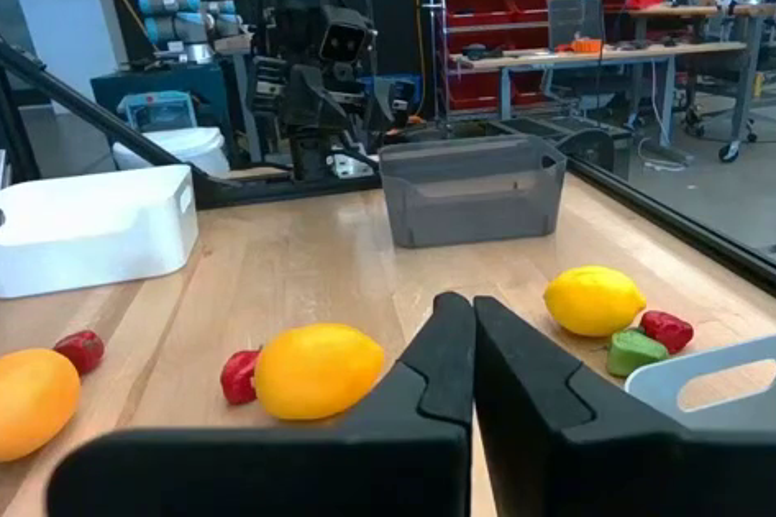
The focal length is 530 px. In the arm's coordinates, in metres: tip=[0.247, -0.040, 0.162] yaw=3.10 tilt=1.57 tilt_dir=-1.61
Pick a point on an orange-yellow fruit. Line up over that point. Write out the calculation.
Orange-yellow fruit: pixel (13, 409)
Where the gripper would land: below the image
Error right in the image ≈ -0.257 m
Error up in the image ≈ 0.146 m
Image right, in the arm's axes = (cos(yaw), sin(yaw)) = (cos(3.10), sin(3.10)) = (-0.999, 0.042)
Image up, in the arm's axes = (-sin(yaw), cos(yaw)) = (-0.042, -0.999)
Move = error right · image right + error up · image up = -0.257 · (-0.999, 0.042) + 0.146 · (-0.042, -0.999) = (0.251, -0.157) m
Goal = tip + move = (0.247, -0.040) + (0.251, -0.157) = (0.498, -0.197) m
Distance to move = √(0.251² + (-0.157)²) = 0.296 m
Lined up to begin with (within 0.02 m)? 0.296 ≥ 0.02, so no
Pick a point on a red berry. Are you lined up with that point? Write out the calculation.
Red berry: pixel (238, 370)
Where the gripper would land: below the image
Error right in the image ≈ -0.149 m
Error up in the image ≈ 0.199 m
Image right, in the arm's axes = (cos(yaw), sin(yaw)) = (cos(3.10), sin(3.10)) = (-0.999, 0.042)
Image up, in the arm's axes = (-sin(yaw), cos(yaw)) = (-0.042, -0.999)
Move = error right · image right + error up · image up = -0.149 · (-0.999, 0.042) + 0.199 · (-0.042, -0.999) = (0.140, -0.205) m
Goal = tip + move = (0.247, -0.040) + (0.140, -0.205) = (0.387, -0.245) m
Distance to move = √(0.140² + (-0.205)²) = 0.248 m
Lined up (within 0.02 m)? 0.248 ≥ 0.02, so no
